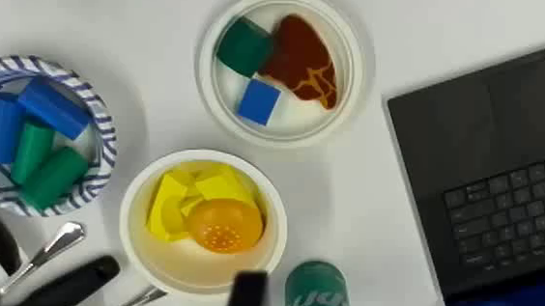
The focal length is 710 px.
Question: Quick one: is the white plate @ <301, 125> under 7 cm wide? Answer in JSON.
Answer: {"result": false}

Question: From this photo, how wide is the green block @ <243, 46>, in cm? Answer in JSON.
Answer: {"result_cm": 4.5}

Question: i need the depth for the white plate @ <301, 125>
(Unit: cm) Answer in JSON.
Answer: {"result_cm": 69.8}

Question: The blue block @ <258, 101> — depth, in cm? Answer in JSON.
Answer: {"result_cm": 66.9}

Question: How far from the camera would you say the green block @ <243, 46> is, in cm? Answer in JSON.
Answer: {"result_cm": 64.2}

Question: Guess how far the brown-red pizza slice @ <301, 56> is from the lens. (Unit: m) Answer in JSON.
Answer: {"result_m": 0.666}

